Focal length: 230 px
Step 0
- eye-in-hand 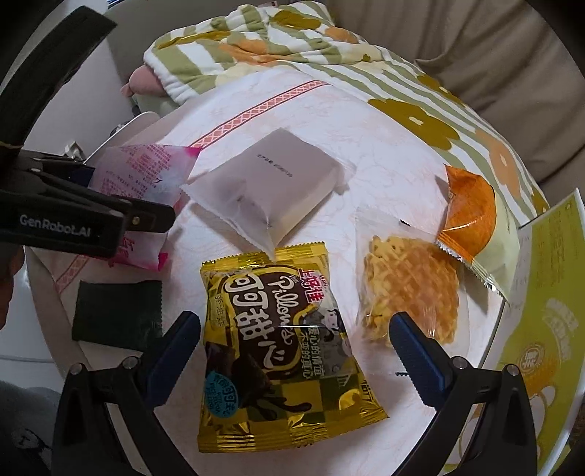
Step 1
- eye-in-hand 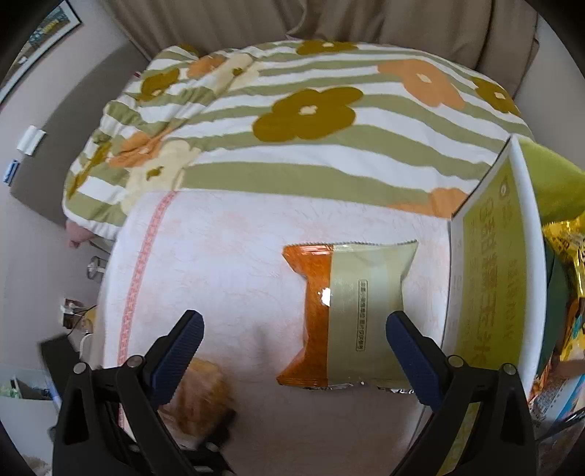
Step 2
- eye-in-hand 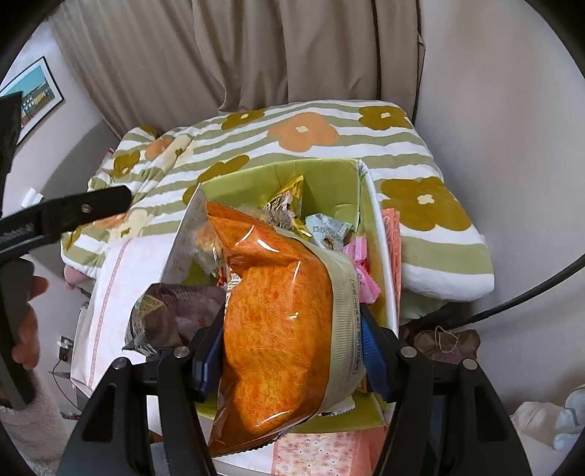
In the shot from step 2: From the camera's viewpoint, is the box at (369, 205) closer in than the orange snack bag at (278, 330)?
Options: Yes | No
No
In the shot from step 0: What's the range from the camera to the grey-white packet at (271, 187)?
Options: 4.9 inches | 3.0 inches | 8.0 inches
4.9 inches
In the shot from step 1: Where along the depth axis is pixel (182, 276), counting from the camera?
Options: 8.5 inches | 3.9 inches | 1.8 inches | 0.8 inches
8.5 inches
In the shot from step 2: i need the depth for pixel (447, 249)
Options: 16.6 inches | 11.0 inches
16.6 inches
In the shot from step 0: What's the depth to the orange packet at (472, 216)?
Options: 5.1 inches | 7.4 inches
5.1 inches
